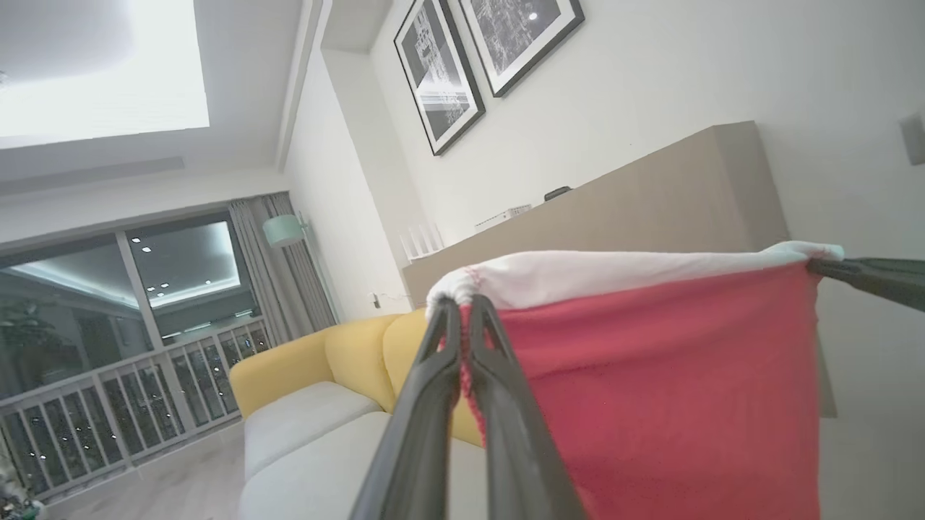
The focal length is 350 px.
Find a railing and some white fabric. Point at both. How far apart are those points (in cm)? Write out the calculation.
Railing: pixel (95, 421), depth ≈ 272.9 cm
White fabric: pixel (306, 488), depth ≈ 91.6 cm
Gap across the image ≈ 269.2 cm
Depth gap = 272.9 − 91.6 = 181.3 cm
Total distance = √(gap across the image² + depth gap²) = √(269.2² + 181.3²) = 324.6 cm
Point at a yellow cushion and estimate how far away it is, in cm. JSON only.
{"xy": [355, 338], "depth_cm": 188.1}
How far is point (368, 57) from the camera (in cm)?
205.4
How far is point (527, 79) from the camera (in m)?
1.249
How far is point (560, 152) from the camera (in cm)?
122.1
